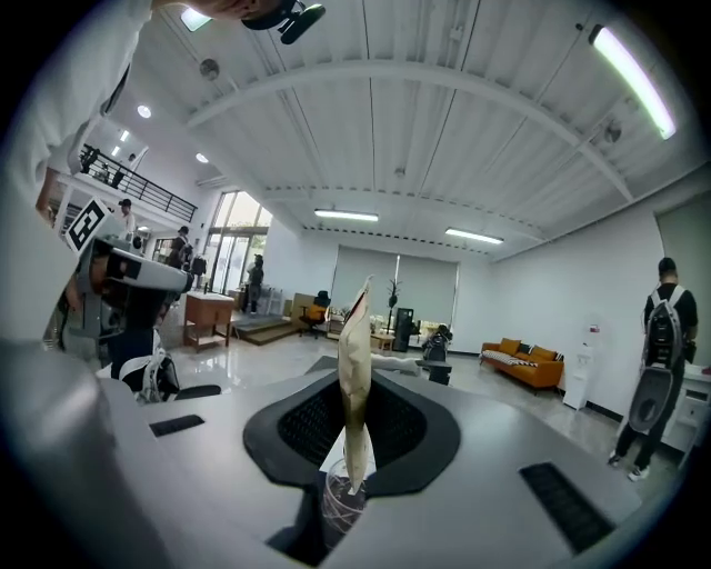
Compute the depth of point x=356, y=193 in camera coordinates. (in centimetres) I'd say 262.9 centimetres.
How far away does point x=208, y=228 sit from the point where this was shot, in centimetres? Estimated at 509.8 centimetres.
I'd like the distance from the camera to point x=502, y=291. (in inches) Estimated at 136.2 inches.
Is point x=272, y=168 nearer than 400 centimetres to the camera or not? Yes.
